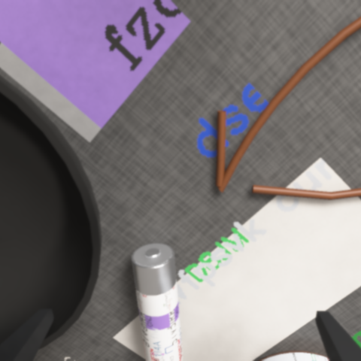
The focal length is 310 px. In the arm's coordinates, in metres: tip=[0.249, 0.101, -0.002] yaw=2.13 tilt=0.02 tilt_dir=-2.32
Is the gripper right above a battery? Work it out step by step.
Battery: pixel (158, 301)
Spot straight below the gripper: (189, 249)
Offset right in the picture ≈ -0.015 m
Offset up in the picture ≈ -0.017 m
Picture right, in the arm's axes = (cos(yaw), sin(yaw)) = (cos(2.13), sin(2.13)) = (-0.531, 0.848)
Picture up, in the arm's axes = (-sin(yaw), cos(yaw)) = (-0.848, -0.531)
Move = offset right × picture right + offset up × picture up = -0.015 × (-0.531, 0.848) + (-0.017) × (-0.848, -0.531) = (0.022, -0.004) m
Goal = tip + move = (0.249, 0.101) + (0.022, -0.004) = (0.271, 0.097) m
Length of the move = √(0.022² + (-0.004)²) = 0.022 m
Lined up (within 0.02 m)? 0.022 ≥ 0.02, so no
